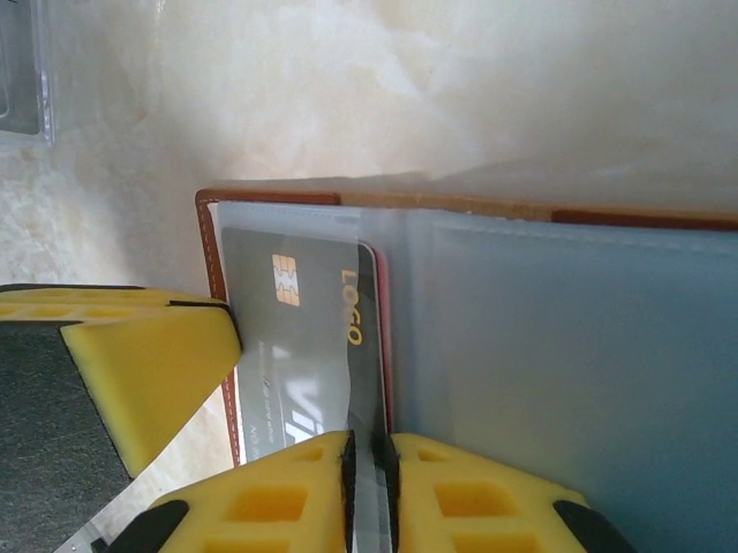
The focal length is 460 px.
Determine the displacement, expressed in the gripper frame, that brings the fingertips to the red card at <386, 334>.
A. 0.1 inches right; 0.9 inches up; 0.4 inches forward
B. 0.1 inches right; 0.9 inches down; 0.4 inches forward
A

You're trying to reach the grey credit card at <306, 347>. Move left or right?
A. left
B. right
A

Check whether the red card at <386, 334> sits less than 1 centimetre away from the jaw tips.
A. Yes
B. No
B

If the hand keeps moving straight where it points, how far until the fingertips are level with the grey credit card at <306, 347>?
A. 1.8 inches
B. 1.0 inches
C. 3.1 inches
B

